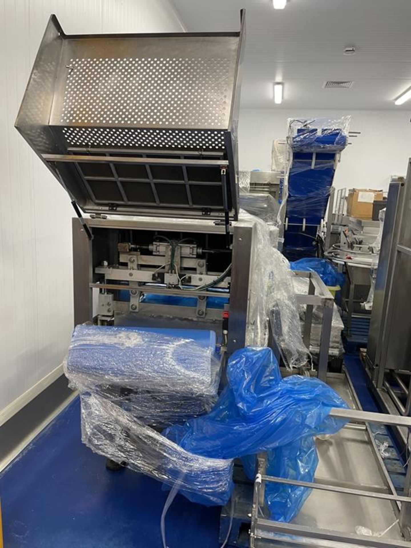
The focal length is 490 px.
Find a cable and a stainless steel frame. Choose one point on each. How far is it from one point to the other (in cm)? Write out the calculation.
Cable: at (211, 282), depth ≈ 258.1 cm
Stainless steel frame: at (144, 276), depth ≈ 261.9 cm
Difference across the image ≈ 35.8 cm
Depth difference = 261.9 - 258.1 = 3.8 cm
Straight-line distance = √(difference across the image² + depth difference²) = √(35.8² + 3.8²) = 36.0 cm
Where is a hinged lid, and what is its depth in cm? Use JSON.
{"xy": [139, 120], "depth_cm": 214.3}
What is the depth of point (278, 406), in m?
2.106
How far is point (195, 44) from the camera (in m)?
2.157
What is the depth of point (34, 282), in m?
3.047
